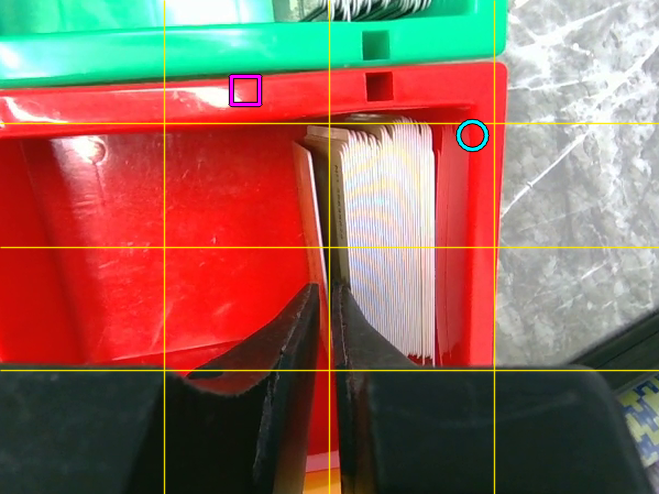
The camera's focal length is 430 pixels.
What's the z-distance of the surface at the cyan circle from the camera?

11.5 cm.

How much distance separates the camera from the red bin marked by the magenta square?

10.1 cm.

